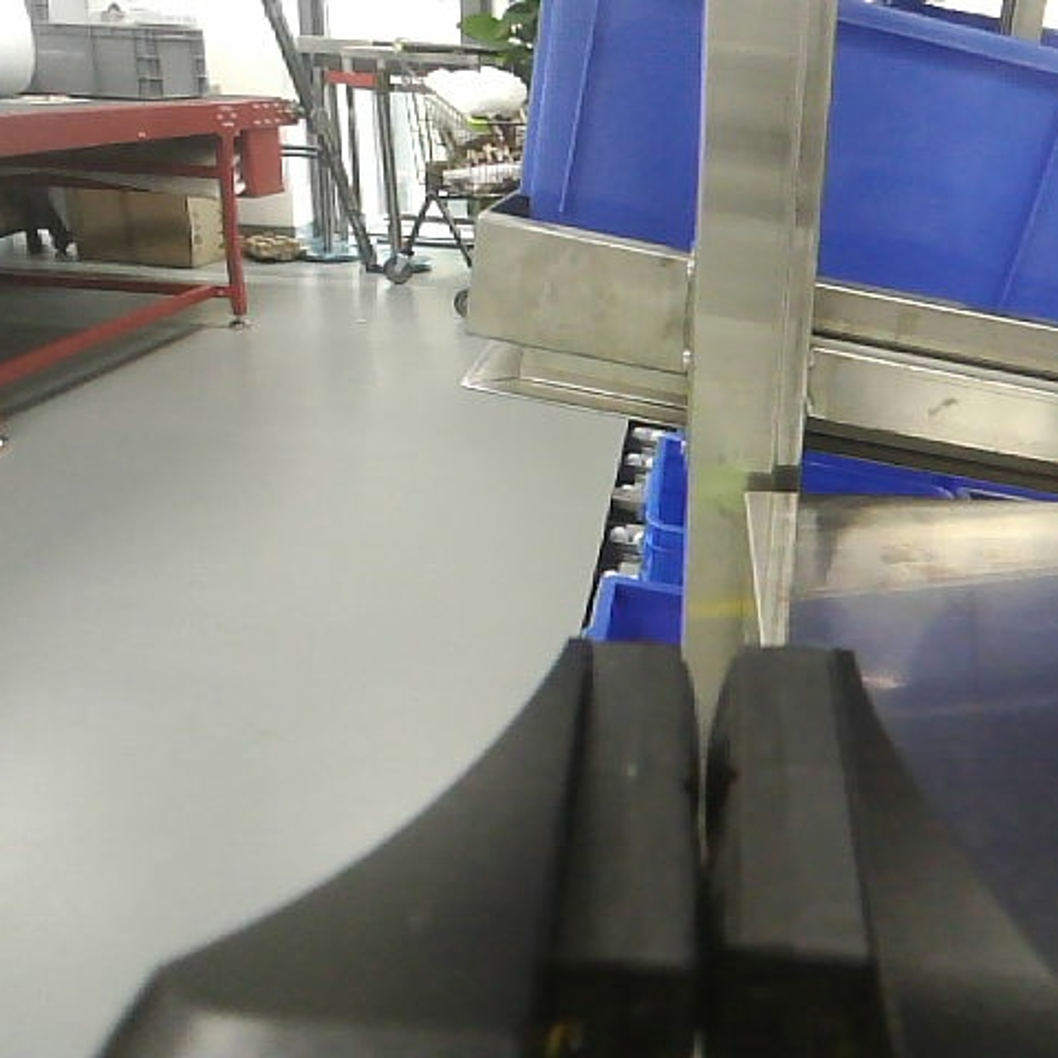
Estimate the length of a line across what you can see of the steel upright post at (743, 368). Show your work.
Physical size ≈ 6.1 cm
Endpoints: (688, 366), (805, 372)
Size in pixels = √((805 − 688)² + (372 − 366)²) = 117 px
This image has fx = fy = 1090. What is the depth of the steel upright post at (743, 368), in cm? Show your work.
Depth = focal length × physical size ÷ size in pixels = 1090 × 6.1 ÷ 117 = 56.8 cm
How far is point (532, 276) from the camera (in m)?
0.600
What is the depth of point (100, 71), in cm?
336.6
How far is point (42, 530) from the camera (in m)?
2.147
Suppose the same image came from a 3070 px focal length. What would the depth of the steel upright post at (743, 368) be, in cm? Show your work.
Depth = focal length × physical size ÷ size in pixels = 3070 × 6.1 ÷ 117 = 160.1 cm
